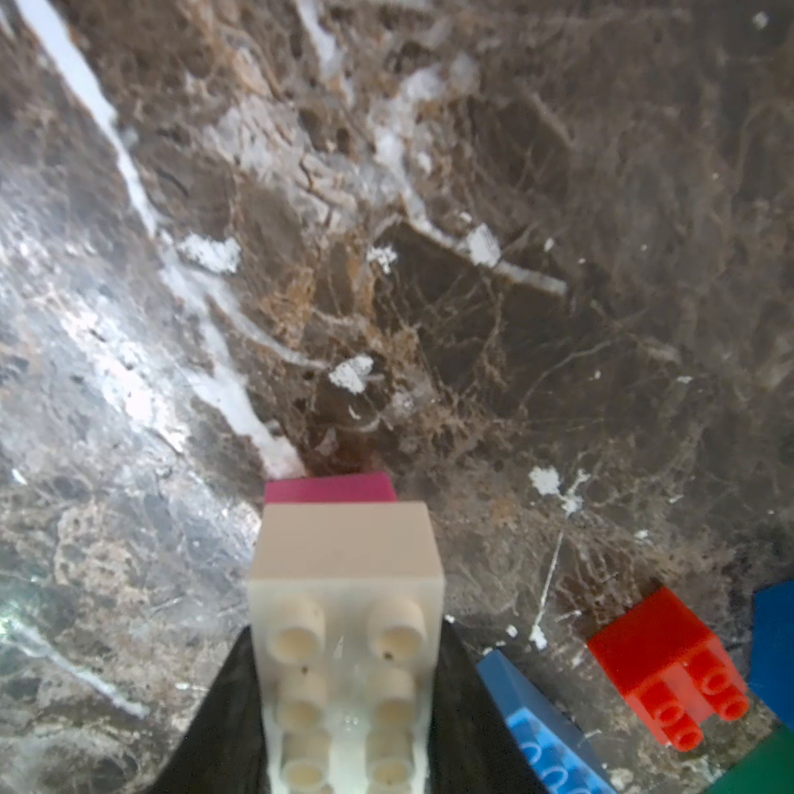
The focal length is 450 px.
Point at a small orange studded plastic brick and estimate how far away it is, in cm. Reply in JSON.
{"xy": [664, 660], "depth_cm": 13.3}
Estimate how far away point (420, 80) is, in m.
0.087
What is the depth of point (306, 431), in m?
0.109
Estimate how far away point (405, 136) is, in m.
0.090
